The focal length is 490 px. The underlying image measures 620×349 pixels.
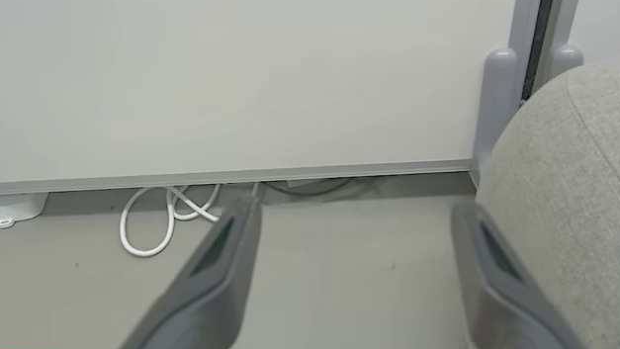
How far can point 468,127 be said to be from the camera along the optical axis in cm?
63.6

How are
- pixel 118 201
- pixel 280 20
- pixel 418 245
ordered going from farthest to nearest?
pixel 118 201
pixel 418 245
pixel 280 20

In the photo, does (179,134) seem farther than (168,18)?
Yes

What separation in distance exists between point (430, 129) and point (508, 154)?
0.319 m

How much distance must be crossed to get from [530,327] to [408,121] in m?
0.580

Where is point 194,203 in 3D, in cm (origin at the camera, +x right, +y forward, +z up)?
(-17.5, 75.7, -4.4)

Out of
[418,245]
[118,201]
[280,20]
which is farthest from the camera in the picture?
[118,201]

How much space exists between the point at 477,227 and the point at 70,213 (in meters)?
0.791

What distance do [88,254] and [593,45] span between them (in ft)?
2.358

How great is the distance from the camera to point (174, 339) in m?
0.073

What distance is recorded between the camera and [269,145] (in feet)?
2.178

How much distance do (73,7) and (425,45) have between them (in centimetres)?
39.9

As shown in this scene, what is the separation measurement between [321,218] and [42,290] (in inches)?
14.84

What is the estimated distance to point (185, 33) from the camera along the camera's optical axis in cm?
57.6

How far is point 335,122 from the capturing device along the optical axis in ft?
2.090

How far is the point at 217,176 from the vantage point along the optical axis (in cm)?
69.8

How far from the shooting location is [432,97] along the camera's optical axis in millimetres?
610

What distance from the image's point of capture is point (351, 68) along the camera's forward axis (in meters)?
0.592

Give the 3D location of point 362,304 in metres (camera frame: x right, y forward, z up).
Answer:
(0.063, 0.583, -0.158)

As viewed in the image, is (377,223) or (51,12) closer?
(51,12)

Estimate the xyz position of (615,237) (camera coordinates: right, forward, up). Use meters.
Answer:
(0.134, 0.198, -0.028)

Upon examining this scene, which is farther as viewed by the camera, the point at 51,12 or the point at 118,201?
the point at 118,201

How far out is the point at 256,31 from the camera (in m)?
0.570
